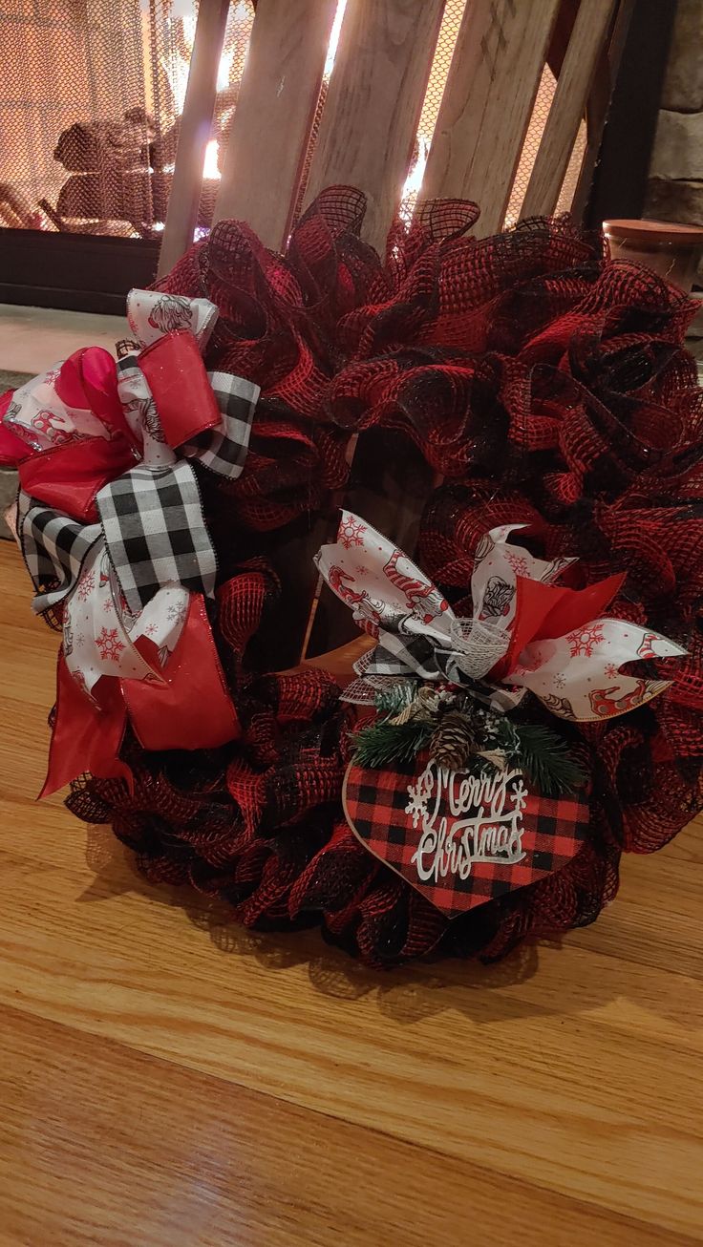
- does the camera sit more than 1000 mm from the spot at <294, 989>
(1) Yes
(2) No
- 2
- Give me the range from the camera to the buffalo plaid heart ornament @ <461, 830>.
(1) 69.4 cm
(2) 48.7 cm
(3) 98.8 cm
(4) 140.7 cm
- 1
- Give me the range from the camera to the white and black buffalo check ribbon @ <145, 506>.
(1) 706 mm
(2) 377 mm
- 1
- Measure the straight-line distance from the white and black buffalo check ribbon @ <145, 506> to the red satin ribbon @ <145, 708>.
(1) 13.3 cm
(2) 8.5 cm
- 1
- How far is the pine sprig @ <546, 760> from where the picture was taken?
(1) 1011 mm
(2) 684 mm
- 2
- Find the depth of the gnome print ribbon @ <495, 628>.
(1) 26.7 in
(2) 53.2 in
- 1
